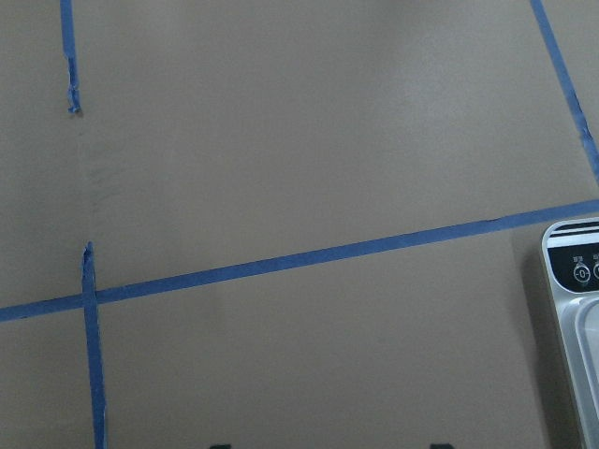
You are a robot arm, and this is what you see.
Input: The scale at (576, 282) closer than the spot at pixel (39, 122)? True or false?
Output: True.
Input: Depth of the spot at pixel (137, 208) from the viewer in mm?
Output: That's 333 millimetres.
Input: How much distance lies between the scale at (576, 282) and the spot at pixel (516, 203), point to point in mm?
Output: Around 71 millimetres, point to point.
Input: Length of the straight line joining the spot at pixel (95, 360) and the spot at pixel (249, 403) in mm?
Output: It's about 113 millimetres.
